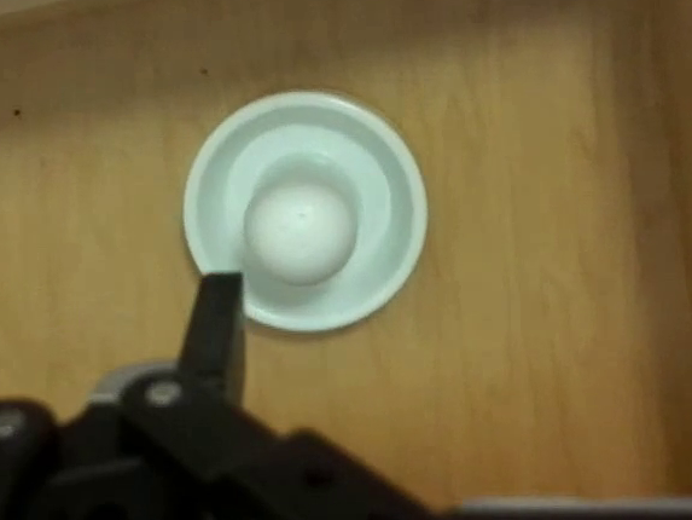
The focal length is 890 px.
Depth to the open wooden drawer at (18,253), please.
Approximately 387mm.
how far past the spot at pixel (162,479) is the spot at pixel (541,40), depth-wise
Just about 252mm.
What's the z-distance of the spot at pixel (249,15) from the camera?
It's about 361mm away.
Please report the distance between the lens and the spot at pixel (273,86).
369mm from the camera.
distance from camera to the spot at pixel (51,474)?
I'd say 108mm.
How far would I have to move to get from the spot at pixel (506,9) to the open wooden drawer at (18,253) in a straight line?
Around 234mm.
